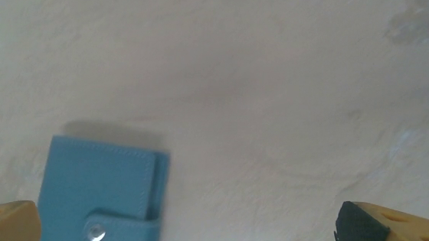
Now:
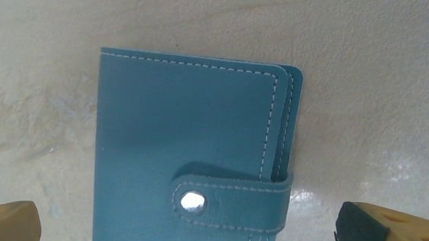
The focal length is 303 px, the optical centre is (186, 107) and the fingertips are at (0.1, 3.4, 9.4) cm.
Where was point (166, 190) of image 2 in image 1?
[80, 226]
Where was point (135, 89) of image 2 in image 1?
[69, 160]
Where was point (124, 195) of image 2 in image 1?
[52, 230]
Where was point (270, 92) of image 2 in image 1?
[143, 165]
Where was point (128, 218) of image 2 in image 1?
out of view
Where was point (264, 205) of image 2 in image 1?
[140, 235]
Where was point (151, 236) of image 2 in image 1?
out of view
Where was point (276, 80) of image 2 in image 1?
[147, 158]
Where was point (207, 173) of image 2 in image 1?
[106, 214]
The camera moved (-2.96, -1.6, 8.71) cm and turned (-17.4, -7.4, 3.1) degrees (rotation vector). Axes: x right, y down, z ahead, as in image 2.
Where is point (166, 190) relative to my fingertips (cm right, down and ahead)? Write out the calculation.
Same point in image 1: (80, 226)
Lens distortion: small
Without the rotation = (80, 226) rotated by (17.4, 7.4, -3.1) degrees = (132, 130)
Disparity in y = 130 - 190 = -60 px
Pixels from centre = 130 - 107 = 23 px
Depth = (focal length * move down - pixels from centre * move ahead) / disparity = (303 * (-1.6) - 23 * 8.71) / (-60) = (-484.8 - 200.33) / (-60) = -685.13 / (-60) = 11.4 cm
Right of the camera = (x - centre x) * depth / focal length = (166 - 186) * 11.4 / 303 = -0.8 cm
Down from the camera = (y - centre y) * depth / focal length = (190 - 107) * 11.4 / 303 = 3.1 cm
From the fingertips = (right, down, depth) - fingertips = (-0.8, 3.1, 11.4) - (0.1, 3.4, 9.4) = (-0.9, -0.3, 2.0) cm
Would closing now pinch that exact spot? no
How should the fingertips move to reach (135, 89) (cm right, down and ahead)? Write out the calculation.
Same point in image 1: (69, 160)
Lens distortion: small, but there's too little parallax to triangulate reliably
Estimated depth ~ 11.1 cm
Right of the camera = (x - centre x) * depth / focal length = (135 - 186) * 11.1 / 303 = -1.9 cm
Down from the camera = (y - centre y) * depth / focal length = (89 - 107) * 11.1 / 303 = -0.7 cm
From the fingertips = (right, down, depth) - fingertips = (-1.9, -0.7, 11.1) - (0.1, 3.4, 9.4) = (-2.0, -4.1, 1.7) cm
Would closing now pinch that exact spot? no
